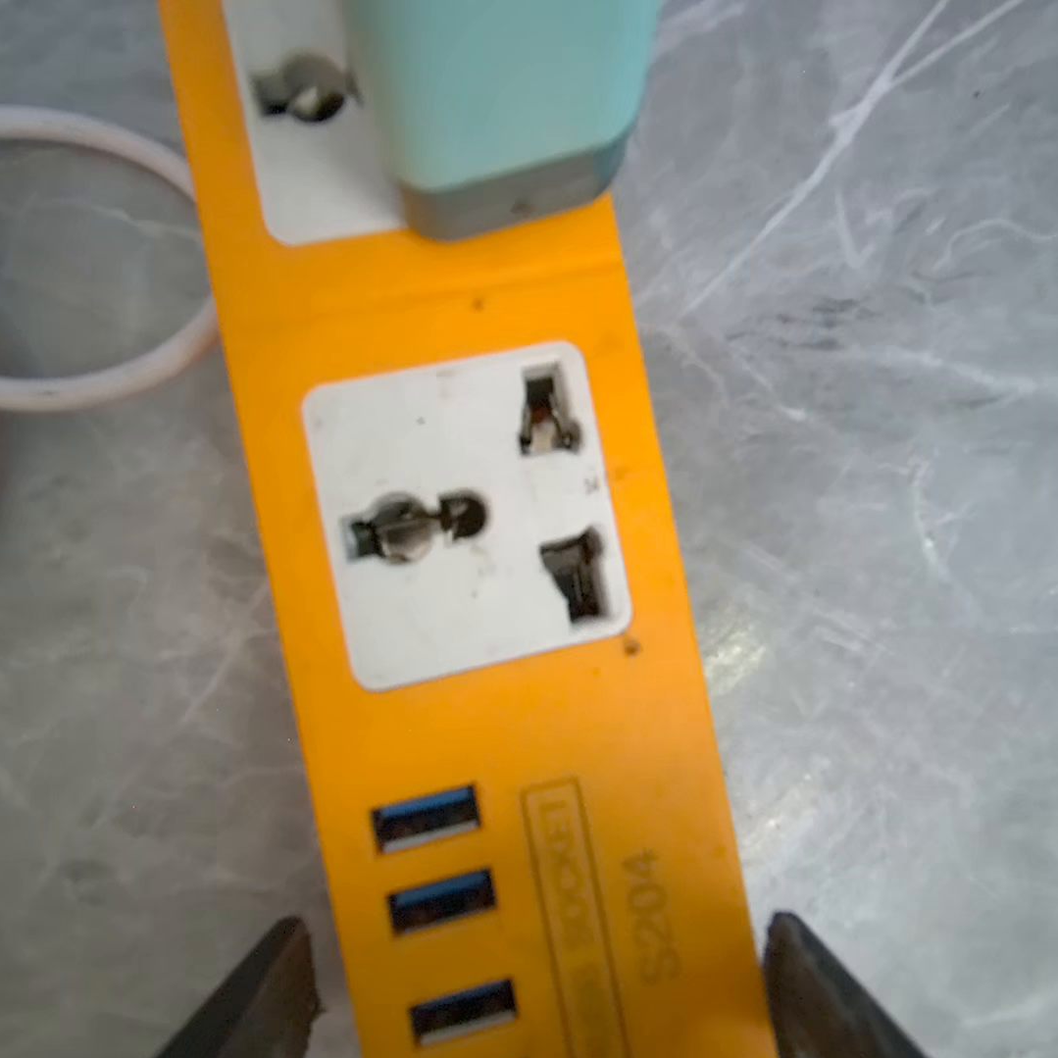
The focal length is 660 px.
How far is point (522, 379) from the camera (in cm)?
8.1
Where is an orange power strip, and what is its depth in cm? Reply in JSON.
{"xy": [497, 733], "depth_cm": 7.9}
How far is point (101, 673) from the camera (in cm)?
10.2
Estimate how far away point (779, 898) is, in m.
0.112
